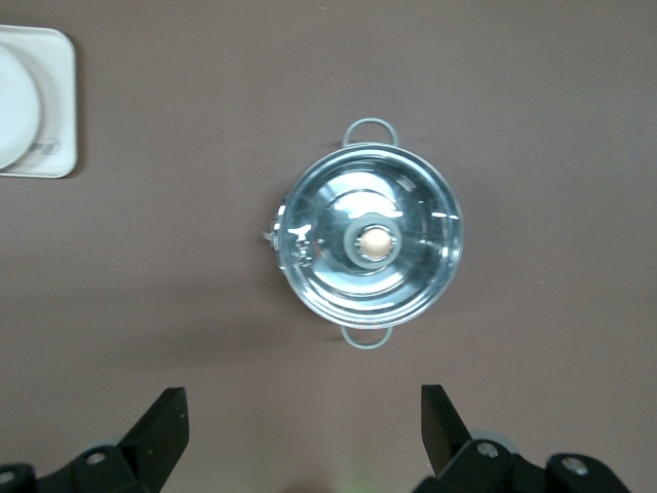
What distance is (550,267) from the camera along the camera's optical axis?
2.171 ft

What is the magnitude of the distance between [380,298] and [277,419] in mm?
293

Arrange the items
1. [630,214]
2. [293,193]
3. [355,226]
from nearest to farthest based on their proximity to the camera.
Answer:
1. [355,226]
2. [293,193]
3. [630,214]

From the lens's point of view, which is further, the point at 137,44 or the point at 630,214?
the point at 630,214

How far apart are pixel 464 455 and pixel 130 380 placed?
0.687 metres

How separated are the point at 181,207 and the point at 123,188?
9.5 centimetres

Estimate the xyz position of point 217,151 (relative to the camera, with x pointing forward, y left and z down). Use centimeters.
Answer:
(62.4, 17.9, -15.2)

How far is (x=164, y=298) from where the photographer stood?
64.6 cm

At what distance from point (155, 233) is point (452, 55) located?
54.8cm

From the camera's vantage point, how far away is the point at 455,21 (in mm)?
614

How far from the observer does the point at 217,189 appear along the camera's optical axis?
0.631 m

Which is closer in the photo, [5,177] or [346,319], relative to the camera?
[346,319]

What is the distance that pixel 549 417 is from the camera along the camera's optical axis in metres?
0.689

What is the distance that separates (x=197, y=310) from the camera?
65.0cm

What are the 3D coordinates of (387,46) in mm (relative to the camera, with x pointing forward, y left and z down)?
(615, -88, -314)

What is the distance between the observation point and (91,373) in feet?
2.146

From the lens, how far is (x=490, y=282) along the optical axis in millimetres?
661
